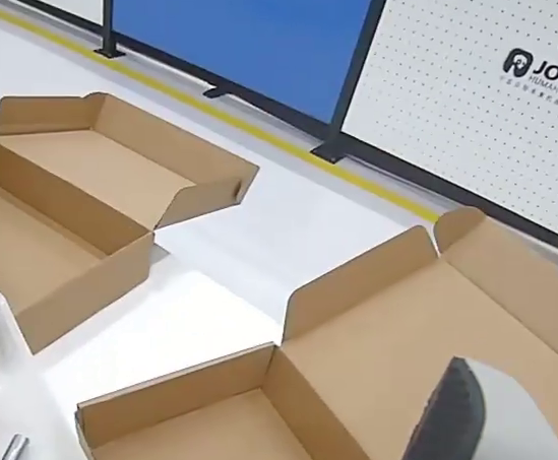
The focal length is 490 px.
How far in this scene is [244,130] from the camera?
2365 mm

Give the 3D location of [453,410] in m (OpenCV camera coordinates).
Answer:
(0.032, 0.034, 0.090)

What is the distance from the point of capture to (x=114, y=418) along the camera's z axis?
387 mm

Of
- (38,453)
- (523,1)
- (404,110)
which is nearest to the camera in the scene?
(38,453)

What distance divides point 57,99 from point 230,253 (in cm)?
87.8

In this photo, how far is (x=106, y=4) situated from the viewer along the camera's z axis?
9.104 ft

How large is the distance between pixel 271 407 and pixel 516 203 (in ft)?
6.104

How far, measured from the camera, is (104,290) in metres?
0.530

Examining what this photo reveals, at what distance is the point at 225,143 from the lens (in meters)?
2.199

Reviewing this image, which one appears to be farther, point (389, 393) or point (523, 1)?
point (523, 1)

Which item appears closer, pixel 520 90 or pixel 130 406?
pixel 130 406

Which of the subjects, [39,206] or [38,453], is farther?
[39,206]

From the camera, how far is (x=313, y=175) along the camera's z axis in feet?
7.058

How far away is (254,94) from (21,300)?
2156mm

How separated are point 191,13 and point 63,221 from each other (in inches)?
86.08

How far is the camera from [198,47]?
2630 mm

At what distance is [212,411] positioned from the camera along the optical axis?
1.505ft

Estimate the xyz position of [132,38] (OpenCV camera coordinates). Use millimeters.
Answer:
(-809, -1013, 2804)

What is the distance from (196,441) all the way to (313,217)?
1.489 m

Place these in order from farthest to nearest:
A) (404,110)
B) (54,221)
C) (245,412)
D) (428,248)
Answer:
(404,110)
(54,221)
(428,248)
(245,412)

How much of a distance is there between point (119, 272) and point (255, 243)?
44.55 inches

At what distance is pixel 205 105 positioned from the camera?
8.194ft

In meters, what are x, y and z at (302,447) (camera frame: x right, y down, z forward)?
(0.022, 0.214, 0.454)
